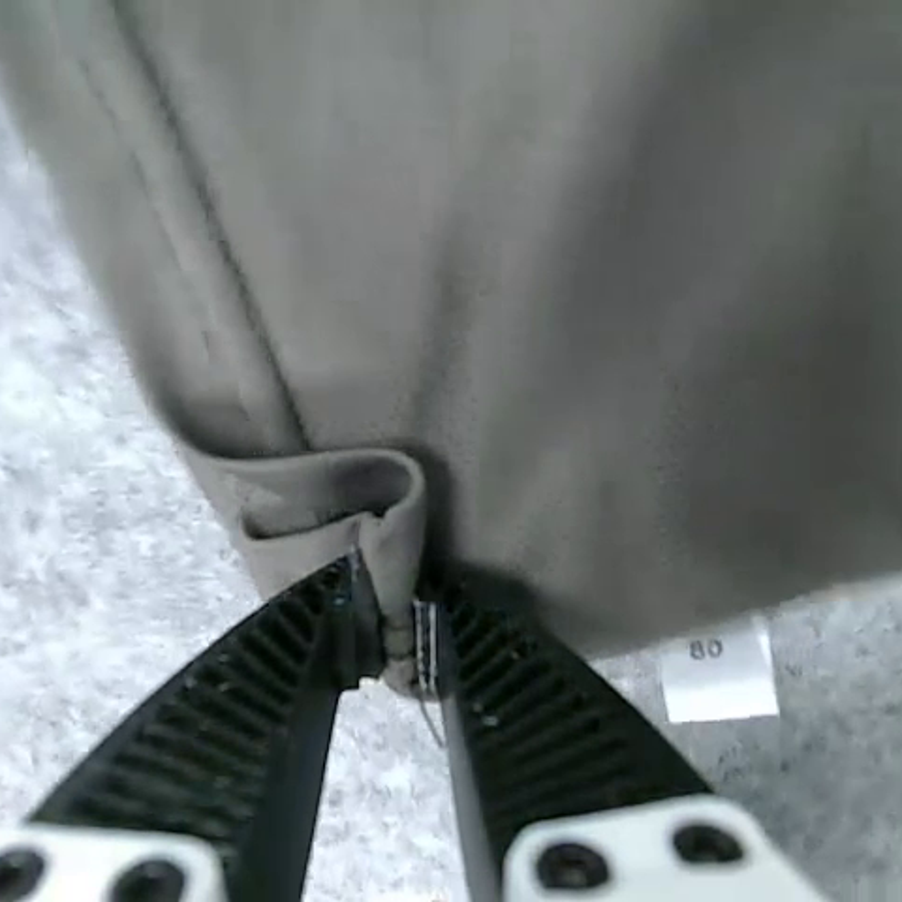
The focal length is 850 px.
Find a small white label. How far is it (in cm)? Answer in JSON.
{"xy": [716, 669], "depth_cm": 16.2}
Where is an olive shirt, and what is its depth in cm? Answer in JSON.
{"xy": [600, 282], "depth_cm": 12.0}
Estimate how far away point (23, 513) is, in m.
0.144
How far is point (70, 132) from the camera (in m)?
0.115
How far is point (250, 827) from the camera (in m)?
0.078
